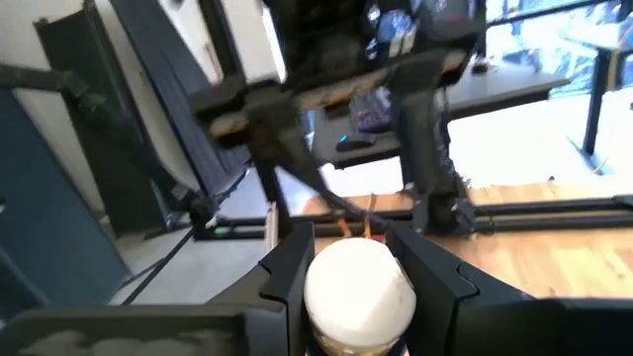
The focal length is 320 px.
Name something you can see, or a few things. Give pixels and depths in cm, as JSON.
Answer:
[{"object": "white cap", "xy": [358, 287], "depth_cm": 7.6}]

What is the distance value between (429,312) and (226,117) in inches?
6.41

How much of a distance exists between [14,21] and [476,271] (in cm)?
305.0

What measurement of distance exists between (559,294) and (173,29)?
10.972 feet

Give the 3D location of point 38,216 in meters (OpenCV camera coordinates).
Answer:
(-1.523, 0.206, 1.690)

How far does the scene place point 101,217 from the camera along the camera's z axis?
2824 millimetres

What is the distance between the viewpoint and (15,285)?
1.51 meters

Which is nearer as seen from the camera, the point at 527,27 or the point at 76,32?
the point at 76,32

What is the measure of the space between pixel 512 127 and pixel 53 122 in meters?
3.84

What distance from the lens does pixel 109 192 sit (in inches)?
109.20

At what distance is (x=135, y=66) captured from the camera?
2.45 meters

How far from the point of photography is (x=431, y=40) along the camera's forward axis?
194mm

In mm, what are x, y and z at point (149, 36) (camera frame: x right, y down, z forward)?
(-1403, -1147, 2569)

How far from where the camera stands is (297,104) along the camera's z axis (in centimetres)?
20.3

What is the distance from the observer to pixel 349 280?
0.08 m

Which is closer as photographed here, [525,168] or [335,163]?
[335,163]

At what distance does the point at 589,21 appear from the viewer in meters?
2.87

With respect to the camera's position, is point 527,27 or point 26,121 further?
point 527,27
